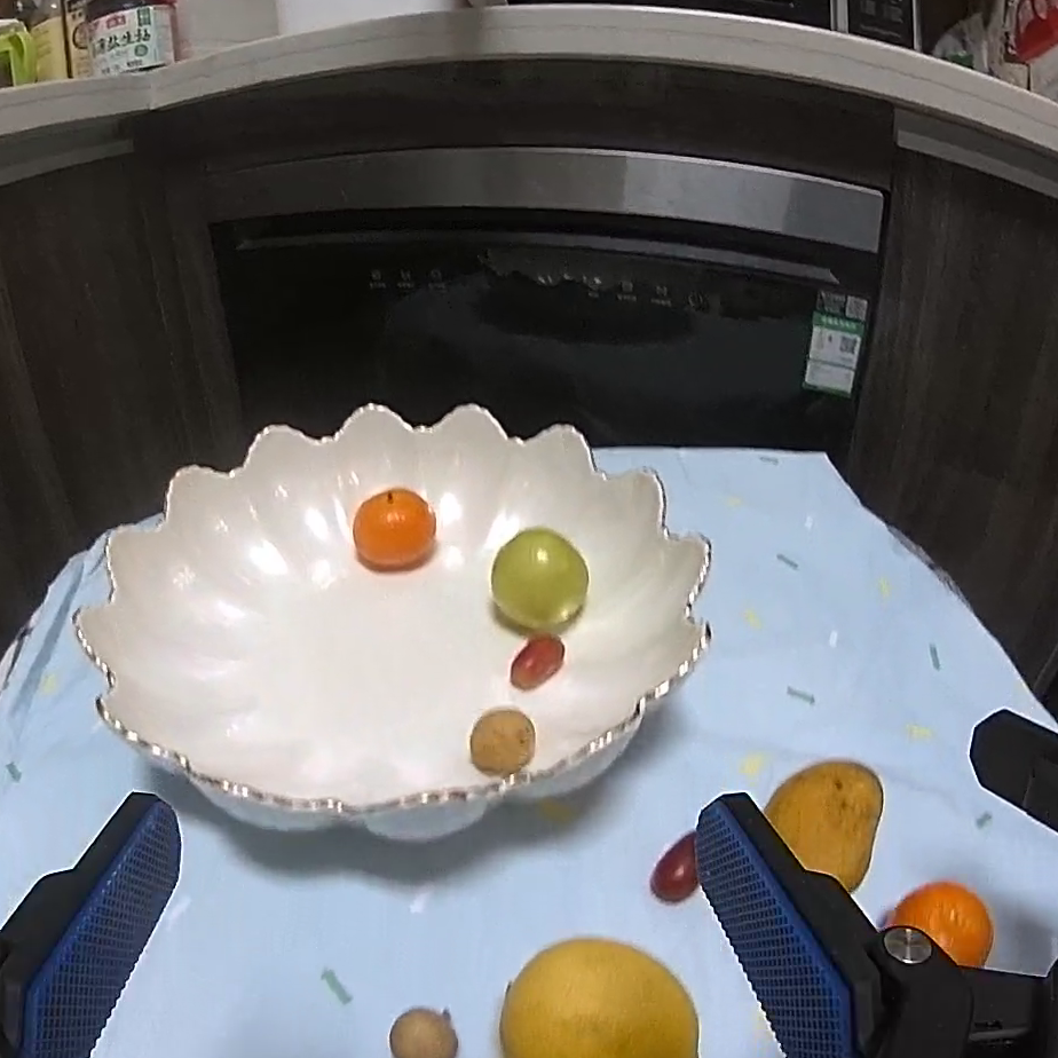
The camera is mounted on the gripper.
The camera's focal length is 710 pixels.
For a 0.02 metres opening, is the green fruit at (537,576) narrow enough? (Y/N)
Answer: N
What is the depth value of the white scalloped bowl?
Answer: 0.329 metres from the camera.
Estimate how far from the lens the red date at (544,653) is.
Answer: Around 0.320 metres.
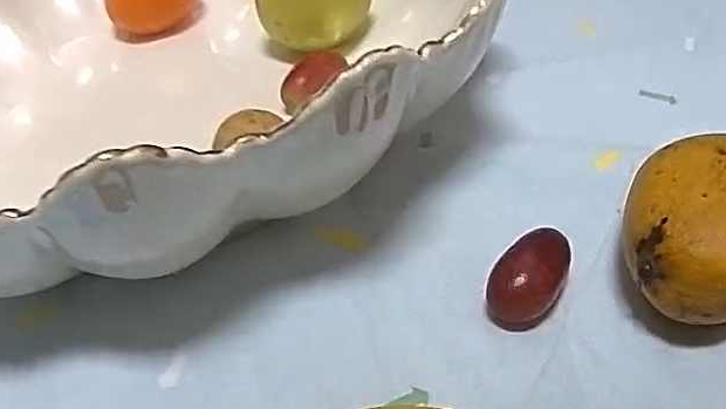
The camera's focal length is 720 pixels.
For a 0.03 metres opening, is the red date at (528,275) narrow enough? (Y/N)
Answer: Y
What is the depth value of the red date at (528,275)?
Answer: 0.189 metres from the camera.
